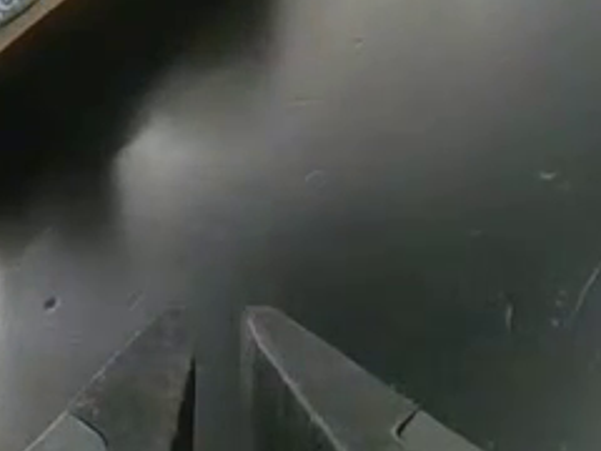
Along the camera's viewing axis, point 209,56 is 0.340 m out.
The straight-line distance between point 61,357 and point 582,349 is 0.148 m.
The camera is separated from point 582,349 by 0.224 m.
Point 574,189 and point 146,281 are 0.134 m apart.
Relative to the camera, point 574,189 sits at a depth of 0.260 m.
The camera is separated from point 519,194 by 0.262 m.
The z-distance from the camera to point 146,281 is 0.263 m.
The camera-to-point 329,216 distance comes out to 0.269 m.
